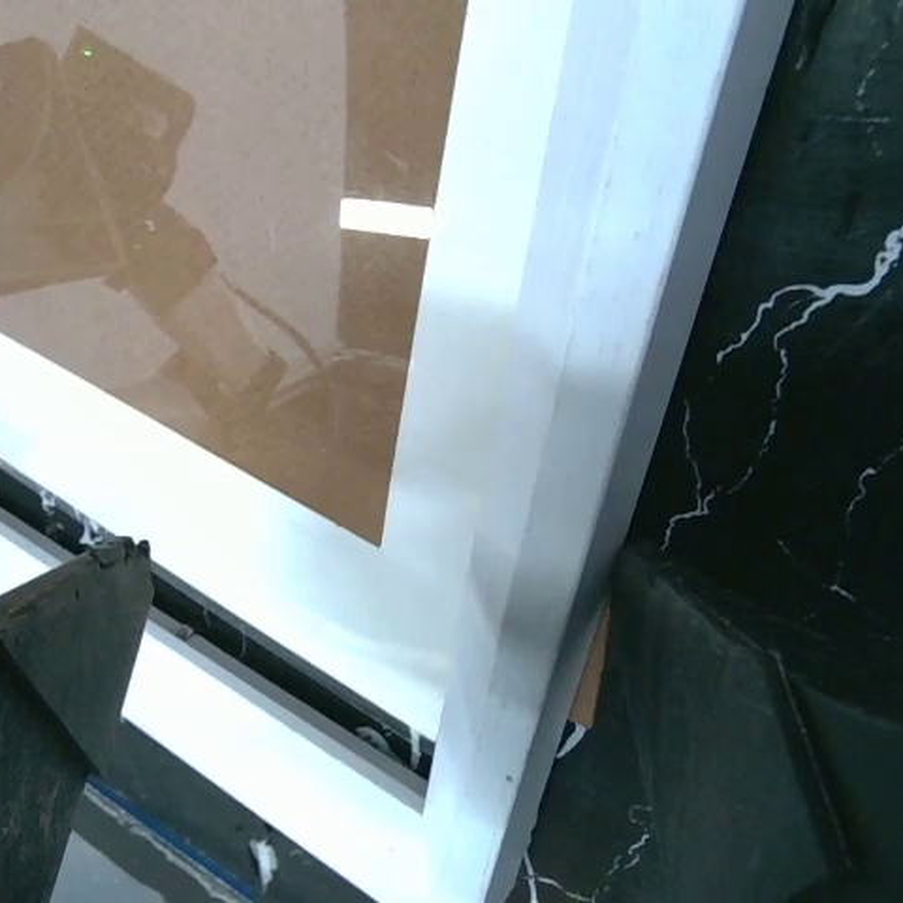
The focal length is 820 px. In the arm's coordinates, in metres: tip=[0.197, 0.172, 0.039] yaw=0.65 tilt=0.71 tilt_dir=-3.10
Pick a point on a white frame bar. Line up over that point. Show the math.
White frame bar: pixel (663, 76)
Where the gripper would land: (445, 500)
Gap right in the picture ~ 0.037 m
Gap up in the picture ~ 0.080 m
Picture right, in the arm's axes = (cos(yaw), sin(yaw)) = (cos(0.65), sin(0.65)) = (0.796, 0.605)
Picture up, in the arm's axes = (-sin(yaw), cos(yaw)) = (-0.605, 0.796)
Move = gap right * picture right + gap up * picture up = 0.037 * (0.796, 0.605) + 0.080 * (-0.605, 0.796) = (-0.019, 0.086) m
New position = tip + move = (0.197, 0.172) + (-0.019, 0.086) = (0.178, 0.258) m
Distance to move = sqrt((-0.019)**2 + 0.086**2) = 0.088 m
Already lined up (within 0.02 m)? 0.088 >= 0.02, so no
